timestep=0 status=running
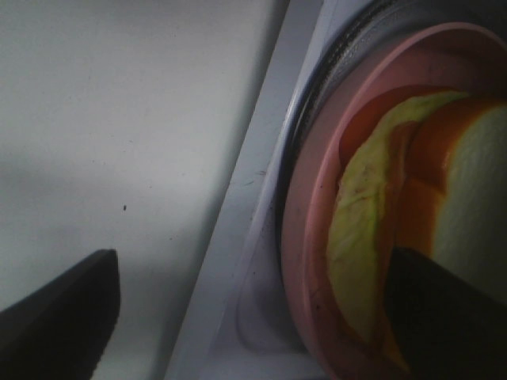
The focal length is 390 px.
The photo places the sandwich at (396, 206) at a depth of 196 mm.
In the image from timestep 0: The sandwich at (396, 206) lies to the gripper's right.
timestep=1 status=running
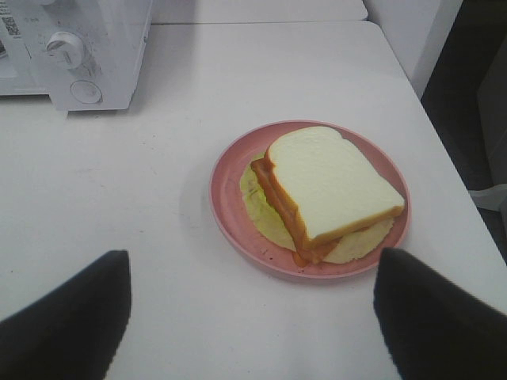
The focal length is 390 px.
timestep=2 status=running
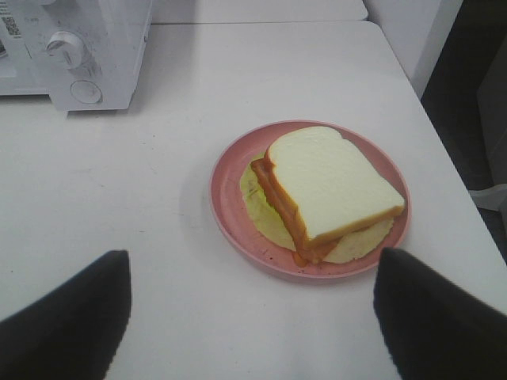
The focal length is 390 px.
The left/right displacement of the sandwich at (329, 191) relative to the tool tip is 79 mm right.
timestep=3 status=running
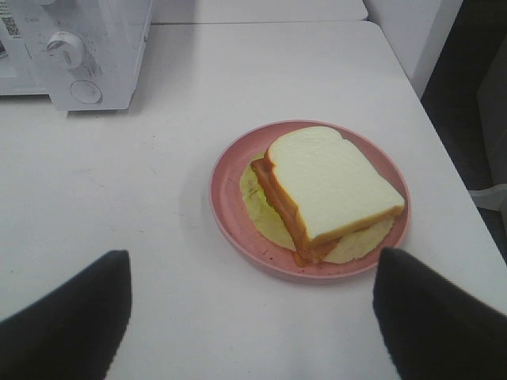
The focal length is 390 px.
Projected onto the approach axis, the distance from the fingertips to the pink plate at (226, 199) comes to 288 mm.
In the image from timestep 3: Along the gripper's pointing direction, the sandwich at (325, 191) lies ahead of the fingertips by 252 mm.
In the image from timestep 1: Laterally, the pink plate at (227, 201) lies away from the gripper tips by 22 mm left.
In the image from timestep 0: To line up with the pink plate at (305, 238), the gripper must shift right.
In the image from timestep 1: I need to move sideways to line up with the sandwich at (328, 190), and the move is 78 mm right.
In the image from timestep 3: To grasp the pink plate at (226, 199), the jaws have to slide left.
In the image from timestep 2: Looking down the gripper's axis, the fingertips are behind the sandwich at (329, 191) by 252 mm.
